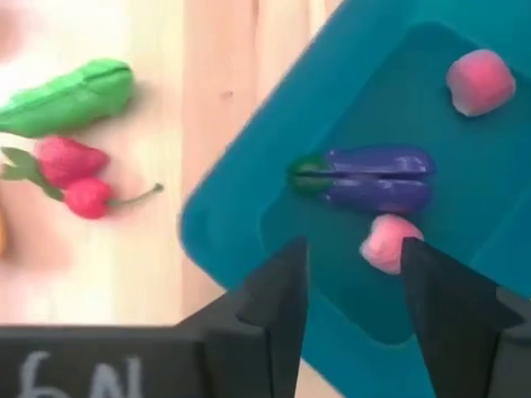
the purple eggplant at (374, 177) width across	3 centimeters
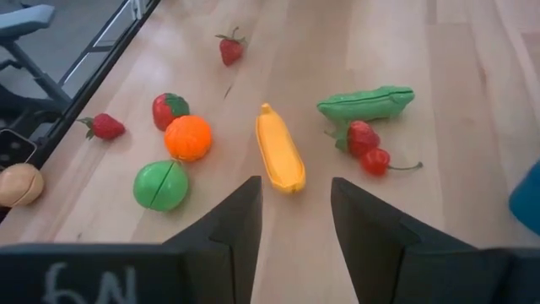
the yellow banana at (280, 150) width across	3 centimeters
